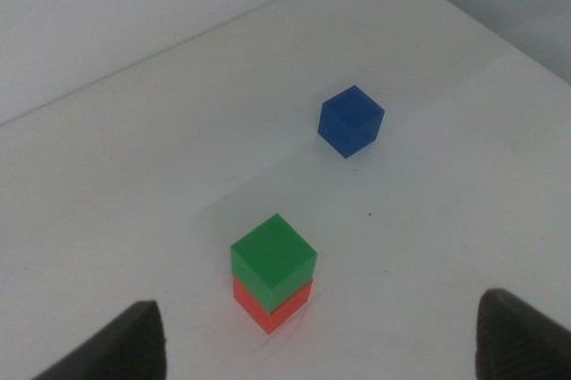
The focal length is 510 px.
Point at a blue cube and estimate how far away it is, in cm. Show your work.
Pixel: (350, 119)
Edges: (328, 142), (372, 98)
Apparent size = √((372 − 328)² + (142 − 98)²) = 62 px
True size ≈ 7.2 cm
Distance from the camera = focal length × true size ÷ apparent size = 510 × 7.2 ÷ 62 = 59.2 cm
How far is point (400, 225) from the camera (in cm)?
55.5
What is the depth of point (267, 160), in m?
0.599
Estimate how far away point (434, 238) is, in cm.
54.8
